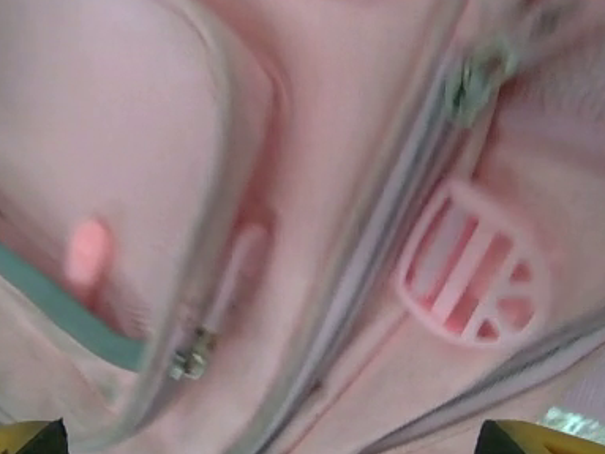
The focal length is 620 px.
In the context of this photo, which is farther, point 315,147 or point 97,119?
point 97,119

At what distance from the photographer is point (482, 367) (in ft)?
0.483

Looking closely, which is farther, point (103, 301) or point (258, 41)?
point (103, 301)

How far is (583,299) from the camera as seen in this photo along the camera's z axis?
0.144 m

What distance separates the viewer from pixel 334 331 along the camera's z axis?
0.524ft

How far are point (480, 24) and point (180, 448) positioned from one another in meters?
0.140

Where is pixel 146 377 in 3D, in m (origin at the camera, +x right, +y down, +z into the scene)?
(-0.045, 0.043, 0.174)

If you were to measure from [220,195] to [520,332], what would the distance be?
79mm

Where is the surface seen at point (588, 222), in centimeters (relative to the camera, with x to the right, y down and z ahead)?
(6.4, -0.1, 14.4)

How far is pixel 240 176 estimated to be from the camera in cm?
16.1

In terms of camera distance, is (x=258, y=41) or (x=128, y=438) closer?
(x=258, y=41)

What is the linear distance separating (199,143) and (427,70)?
6.1cm

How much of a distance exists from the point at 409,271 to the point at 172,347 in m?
0.068

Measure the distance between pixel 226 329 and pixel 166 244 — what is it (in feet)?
0.095

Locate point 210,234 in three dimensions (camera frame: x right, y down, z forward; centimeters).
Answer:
(-2.4, 0.2, 16.4)

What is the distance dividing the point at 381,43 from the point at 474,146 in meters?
0.032

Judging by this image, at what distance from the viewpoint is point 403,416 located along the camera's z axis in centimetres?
15.8

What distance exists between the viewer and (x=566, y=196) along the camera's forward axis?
0.471 feet

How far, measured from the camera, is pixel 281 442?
0.172 meters

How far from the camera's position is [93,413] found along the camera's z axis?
195mm

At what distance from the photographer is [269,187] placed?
16.1cm
